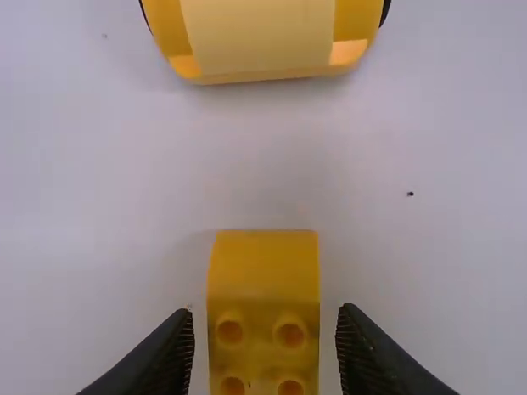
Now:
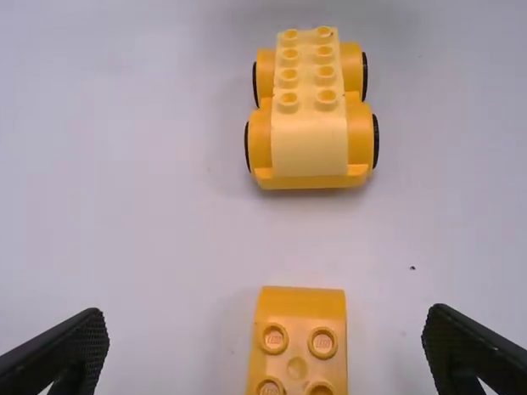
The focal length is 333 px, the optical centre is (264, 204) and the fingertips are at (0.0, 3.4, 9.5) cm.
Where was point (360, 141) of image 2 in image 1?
[357, 2]
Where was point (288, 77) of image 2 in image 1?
out of view
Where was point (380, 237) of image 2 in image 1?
[373, 148]
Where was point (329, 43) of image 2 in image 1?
out of view
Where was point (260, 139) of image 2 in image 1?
[165, 4]
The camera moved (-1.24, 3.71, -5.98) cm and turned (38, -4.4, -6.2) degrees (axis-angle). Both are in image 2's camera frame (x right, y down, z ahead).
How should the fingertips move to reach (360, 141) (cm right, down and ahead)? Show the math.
In image 1: (357, 2)
Lens distortion: small
Without the rotation = (357, 2) rotated by (-38, 4.4, 6.2) degrees = (379, 253)
Parallax in y = 253 - 141 = 112 px
Pixels from centre = 253 - 204 = 49 px
Depth = (focal length * move down - pixels from centre * move ahead) / parallax = (333 * 3.71 - 49 * (-5.98)) / 112 = (1235.43 - (-293.02)) / 112 = 1528.45 / 112 = 13.6 cm
Right of the camera = (x - centre x) * depth / focal length = (360 - 264) * 13.6 / 333 = 3.9 cm
Down from the camera = (y - centre y) * depth / focal length = (141 - 204) * 13.6 / 333 = -2.6 cm
Offset = (right, down, depth) - fingertips = (3.9, -2.6, 13.6) - (0.0, 3.4, 9.5) = (3.9, -6.0, 4.1) cm
Would the fingertips close on that exact spot? no
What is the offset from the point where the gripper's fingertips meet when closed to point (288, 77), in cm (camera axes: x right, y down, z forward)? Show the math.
In image 1: out of view, so can't triangulate
Depth ~ 15.4 cm
Right of the camera = (x - centre x) * depth / focal length = (288 - 264) * 15.4 / 333 = 1.1 cm
Down from the camera = (y - centre y) * depth / focal length = (77 - 204) * 15.4 / 333 = -5.9 cm
Offset = (right, down, depth) - fingertips = (1.1, -5.9, 15.4) - (0.0, 3.4, 9.5) = (1.1, -9.3, 5.9) cm
Would the fingertips close on that exact spot? no
